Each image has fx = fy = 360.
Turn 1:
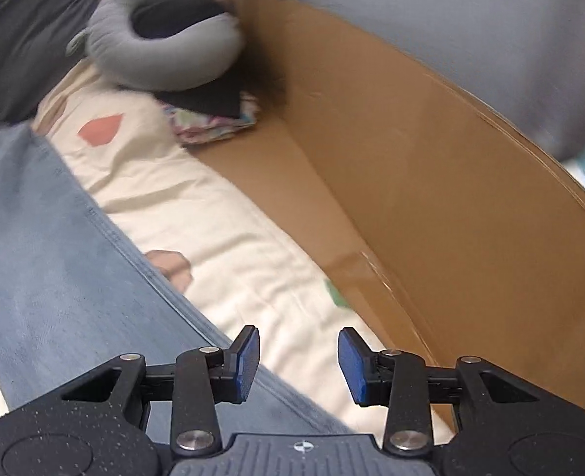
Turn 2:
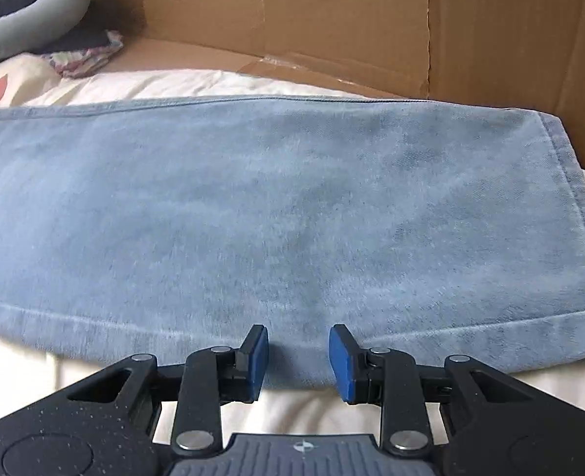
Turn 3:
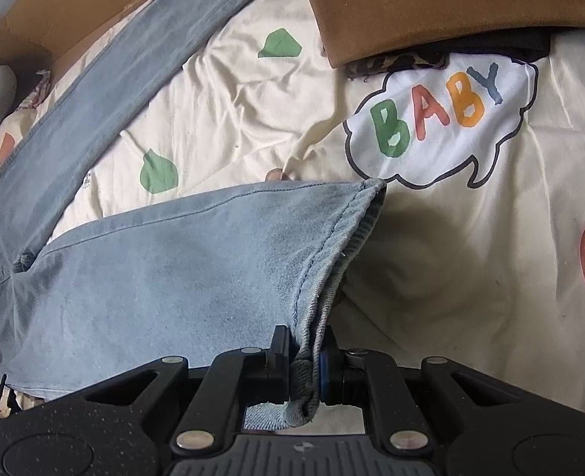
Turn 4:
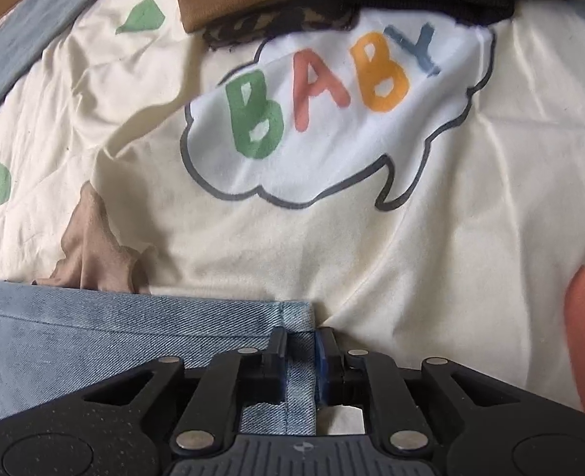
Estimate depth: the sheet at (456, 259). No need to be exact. The sheet at (456, 259) sits about 146 millimeters away.
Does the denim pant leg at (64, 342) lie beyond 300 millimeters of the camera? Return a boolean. false
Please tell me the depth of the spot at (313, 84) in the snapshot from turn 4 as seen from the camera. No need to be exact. I'd say 174 millimeters.
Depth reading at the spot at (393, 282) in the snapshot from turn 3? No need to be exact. That's 271 millimeters.
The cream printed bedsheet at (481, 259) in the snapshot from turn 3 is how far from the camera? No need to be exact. I'd say 236 millimeters.
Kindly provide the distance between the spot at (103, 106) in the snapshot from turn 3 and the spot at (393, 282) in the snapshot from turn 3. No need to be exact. My estimate is 503 millimeters.
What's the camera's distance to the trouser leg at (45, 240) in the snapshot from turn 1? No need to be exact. Somewhere near 353 millimeters.
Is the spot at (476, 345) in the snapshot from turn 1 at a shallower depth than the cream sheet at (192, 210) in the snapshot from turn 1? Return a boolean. true
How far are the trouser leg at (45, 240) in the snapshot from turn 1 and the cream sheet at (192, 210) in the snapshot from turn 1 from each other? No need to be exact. Approximately 186 millimeters.
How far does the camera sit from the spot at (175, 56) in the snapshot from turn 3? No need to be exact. Somewhere near 430 millimeters.
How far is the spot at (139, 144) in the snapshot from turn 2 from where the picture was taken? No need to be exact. It's about 270 millimeters away.
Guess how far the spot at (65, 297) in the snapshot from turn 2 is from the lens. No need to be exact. Approximately 187 millimeters.
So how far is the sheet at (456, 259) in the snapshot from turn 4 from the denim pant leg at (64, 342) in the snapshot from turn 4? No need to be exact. About 201 millimeters, straight-line.
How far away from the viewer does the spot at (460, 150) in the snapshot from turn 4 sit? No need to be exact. Maybe 154 millimeters.
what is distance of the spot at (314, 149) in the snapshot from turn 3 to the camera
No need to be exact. Estimated at 294 millimeters.
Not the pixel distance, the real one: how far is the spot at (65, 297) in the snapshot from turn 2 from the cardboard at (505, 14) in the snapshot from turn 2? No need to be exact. Around 345 millimeters.
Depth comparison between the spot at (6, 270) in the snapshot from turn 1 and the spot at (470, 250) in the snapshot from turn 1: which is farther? I'd go with the spot at (6, 270) in the snapshot from turn 1.
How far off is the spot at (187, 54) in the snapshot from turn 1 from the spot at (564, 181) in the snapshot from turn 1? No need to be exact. 516 millimeters
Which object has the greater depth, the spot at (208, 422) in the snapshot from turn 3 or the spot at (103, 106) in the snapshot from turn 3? Farther: the spot at (103, 106) in the snapshot from turn 3
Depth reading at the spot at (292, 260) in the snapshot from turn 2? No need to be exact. Around 188 millimeters.
